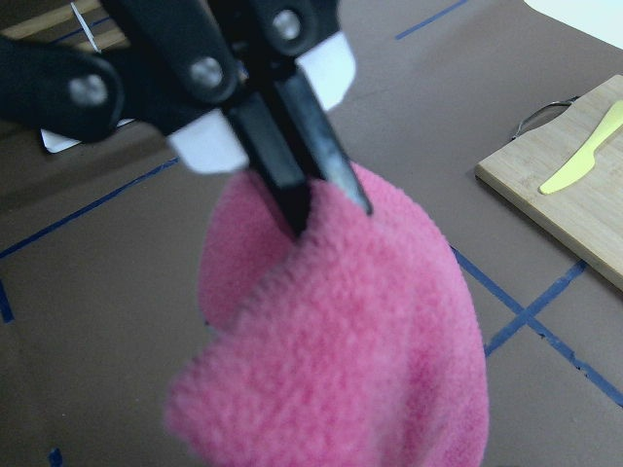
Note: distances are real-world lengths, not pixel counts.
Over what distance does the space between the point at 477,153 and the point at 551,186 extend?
0.300 ft

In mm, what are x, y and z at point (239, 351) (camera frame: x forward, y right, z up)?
(89, -14, -24)

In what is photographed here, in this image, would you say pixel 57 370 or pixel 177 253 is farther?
pixel 177 253

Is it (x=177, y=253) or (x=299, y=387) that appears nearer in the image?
(x=299, y=387)

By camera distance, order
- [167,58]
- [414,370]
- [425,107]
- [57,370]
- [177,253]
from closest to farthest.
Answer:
[167,58], [414,370], [57,370], [177,253], [425,107]

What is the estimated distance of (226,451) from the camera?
85mm

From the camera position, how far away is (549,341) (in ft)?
1.273

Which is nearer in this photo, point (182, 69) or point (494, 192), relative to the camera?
point (182, 69)

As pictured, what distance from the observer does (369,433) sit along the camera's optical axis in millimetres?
101

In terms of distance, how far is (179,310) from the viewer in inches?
17.46

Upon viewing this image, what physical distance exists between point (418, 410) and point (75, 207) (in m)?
0.526

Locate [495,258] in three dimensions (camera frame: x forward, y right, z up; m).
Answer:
(0.439, 0.179, -0.026)

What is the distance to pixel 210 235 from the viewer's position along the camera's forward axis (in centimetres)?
13.8

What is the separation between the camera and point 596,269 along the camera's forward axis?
420mm

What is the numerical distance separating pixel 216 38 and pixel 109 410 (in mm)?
395

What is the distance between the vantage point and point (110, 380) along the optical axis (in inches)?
16.12

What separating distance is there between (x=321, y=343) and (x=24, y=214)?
1.864 feet

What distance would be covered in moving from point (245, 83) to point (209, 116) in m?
0.013

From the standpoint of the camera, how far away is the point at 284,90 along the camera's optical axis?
9.9cm

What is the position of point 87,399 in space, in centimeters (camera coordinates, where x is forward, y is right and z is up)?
(40.2, -20.2, -15.0)

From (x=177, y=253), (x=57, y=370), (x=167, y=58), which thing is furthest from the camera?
(x=177, y=253)

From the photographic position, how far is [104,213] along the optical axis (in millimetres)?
528

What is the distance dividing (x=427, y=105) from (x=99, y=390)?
486 mm
